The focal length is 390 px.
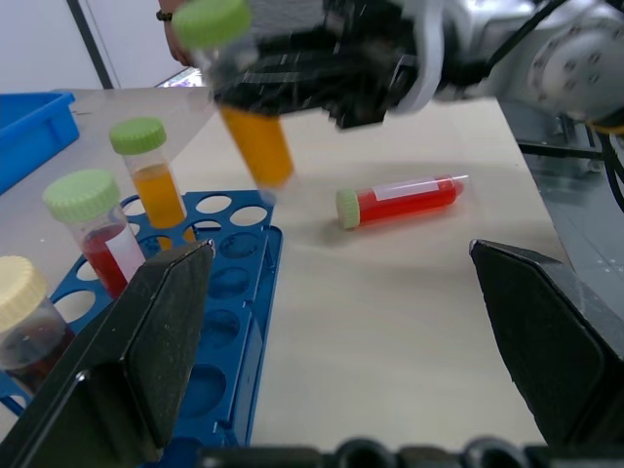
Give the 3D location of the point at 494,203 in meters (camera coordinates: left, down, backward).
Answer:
(-0.164, -0.028, -0.343)

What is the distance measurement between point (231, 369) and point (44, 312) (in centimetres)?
8.5

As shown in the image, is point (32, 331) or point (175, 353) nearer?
point (175, 353)

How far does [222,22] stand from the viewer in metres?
0.168

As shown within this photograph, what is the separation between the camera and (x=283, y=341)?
251mm

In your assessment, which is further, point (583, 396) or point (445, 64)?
point (445, 64)

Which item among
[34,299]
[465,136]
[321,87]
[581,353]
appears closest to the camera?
[581,353]

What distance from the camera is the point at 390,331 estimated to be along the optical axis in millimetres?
248

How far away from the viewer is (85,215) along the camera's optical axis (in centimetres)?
18.8

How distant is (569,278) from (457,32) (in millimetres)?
180

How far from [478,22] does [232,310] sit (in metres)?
0.207

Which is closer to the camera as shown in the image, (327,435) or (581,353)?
(581,353)

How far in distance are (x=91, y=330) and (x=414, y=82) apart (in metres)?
0.188

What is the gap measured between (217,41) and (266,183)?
0.098 meters

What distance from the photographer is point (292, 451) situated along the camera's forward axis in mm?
44

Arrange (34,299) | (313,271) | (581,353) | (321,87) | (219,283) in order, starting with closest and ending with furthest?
(581,353)
(34,299)
(321,87)
(219,283)
(313,271)

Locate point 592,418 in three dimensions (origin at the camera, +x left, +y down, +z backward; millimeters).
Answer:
(-46, 30, -62)

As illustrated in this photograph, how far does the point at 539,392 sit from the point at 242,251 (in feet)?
0.702

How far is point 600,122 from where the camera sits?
24.1 centimetres

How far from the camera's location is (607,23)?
20.1cm

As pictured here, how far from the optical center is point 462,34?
0.675 ft

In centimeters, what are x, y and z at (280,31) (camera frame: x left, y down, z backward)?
(1.6, -10.2, -19.2)

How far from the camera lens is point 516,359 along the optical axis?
0.267 feet
